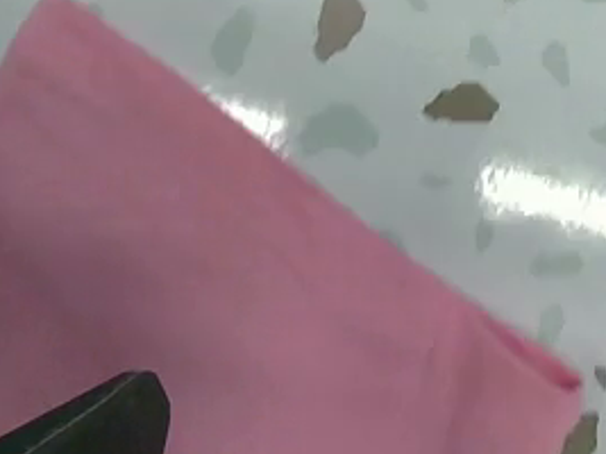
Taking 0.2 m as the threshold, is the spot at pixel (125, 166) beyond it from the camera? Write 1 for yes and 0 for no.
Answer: 1
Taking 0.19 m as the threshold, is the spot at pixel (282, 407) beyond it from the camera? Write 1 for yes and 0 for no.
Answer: 1
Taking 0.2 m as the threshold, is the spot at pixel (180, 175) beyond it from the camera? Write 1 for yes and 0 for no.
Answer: 1
